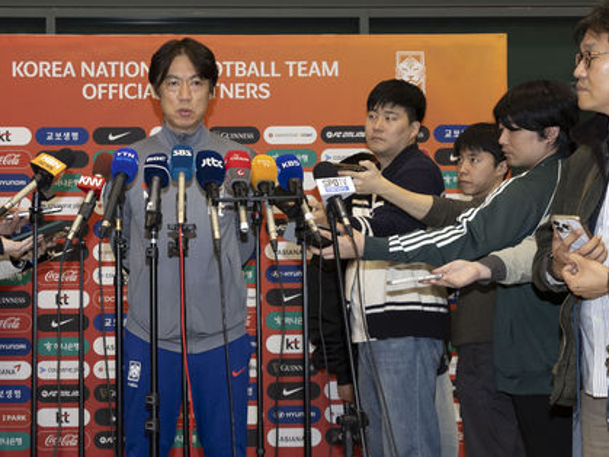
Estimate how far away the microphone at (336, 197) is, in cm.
197.9
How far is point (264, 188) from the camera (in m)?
2.088
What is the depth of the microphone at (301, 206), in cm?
206.3
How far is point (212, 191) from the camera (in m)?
2.131
